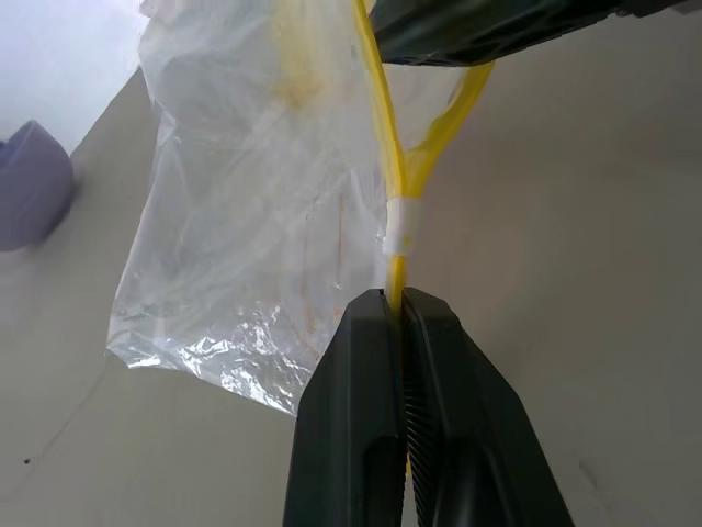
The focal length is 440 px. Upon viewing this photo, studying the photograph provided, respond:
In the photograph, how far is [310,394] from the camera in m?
0.067

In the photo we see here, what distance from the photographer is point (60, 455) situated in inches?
8.26

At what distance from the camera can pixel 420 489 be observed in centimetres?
6.9

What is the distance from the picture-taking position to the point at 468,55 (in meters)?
0.103

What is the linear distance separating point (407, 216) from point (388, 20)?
0.055 m

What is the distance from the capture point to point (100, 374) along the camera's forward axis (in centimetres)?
21.5

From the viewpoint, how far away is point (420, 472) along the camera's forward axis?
0.226ft

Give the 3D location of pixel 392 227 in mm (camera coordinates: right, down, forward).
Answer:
(8, -7, 86)

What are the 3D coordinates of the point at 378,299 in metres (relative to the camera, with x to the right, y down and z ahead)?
(0.005, 0.006, 0.082)

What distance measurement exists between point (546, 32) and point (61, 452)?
0.262 m

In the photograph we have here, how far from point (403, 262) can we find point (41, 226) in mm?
433

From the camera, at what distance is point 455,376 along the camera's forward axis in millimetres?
65

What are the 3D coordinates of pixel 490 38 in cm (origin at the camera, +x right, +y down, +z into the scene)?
(3.2, -5.1, 9.8)

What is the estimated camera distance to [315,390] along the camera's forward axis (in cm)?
6.7

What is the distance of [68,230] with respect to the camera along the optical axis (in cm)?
38.6
